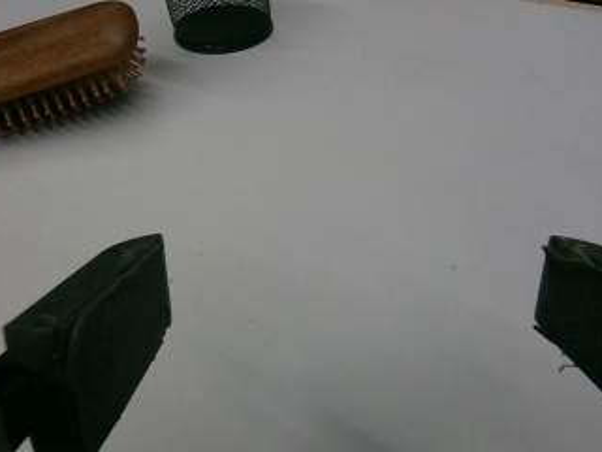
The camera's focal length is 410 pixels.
Work out how far pixel (125, 309) is from the camera's viewpoint. [m]

~0.070 m

If you measured from the camera, would pixel (311, 145) or pixel (401, 411) be closer?

pixel (401, 411)

How far is pixel (209, 242) away from pixel (491, 432), in m?

~0.137 m

Check if pixel (491, 432) is closer to camera than pixel (42, 34).

yes

Order pixel (190, 432) and pixel (209, 242) by distance to the camera: which is closest?

pixel (190, 432)

What's the straight distance from pixel (190, 432) over to pixel (311, 145), in m?

~0.159 m

